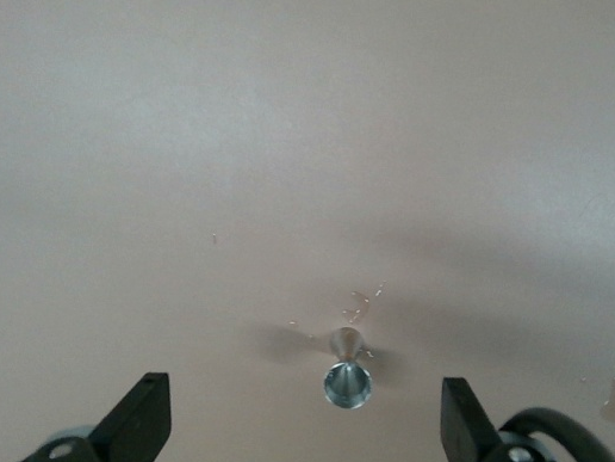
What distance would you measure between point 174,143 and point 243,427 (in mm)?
363

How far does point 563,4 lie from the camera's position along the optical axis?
50.8 cm

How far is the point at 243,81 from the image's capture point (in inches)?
21.35

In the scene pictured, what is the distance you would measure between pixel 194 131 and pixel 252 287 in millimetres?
197

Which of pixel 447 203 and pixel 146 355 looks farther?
pixel 146 355

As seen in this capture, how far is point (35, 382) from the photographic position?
60.4 centimetres

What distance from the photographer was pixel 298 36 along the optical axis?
532mm

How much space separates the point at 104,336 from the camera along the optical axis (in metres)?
0.590

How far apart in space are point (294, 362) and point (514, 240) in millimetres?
307

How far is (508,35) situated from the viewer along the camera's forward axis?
0.516 meters

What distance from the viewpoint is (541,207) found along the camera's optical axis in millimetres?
536

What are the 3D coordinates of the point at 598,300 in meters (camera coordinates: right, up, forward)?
(0.358, -0.085, 0.544)

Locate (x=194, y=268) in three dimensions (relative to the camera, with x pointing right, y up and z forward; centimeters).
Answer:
(-13.6, -4.5, 57.2)

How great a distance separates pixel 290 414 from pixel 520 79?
1.619 ft

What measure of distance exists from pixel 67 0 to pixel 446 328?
0.593 meters

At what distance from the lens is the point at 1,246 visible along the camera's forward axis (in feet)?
1.922

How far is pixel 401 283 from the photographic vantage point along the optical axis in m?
0.558

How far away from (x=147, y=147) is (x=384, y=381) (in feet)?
1.329

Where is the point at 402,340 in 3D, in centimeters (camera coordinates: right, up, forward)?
(11.7, -13.5, 56.6)

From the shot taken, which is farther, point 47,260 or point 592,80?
point 47,260
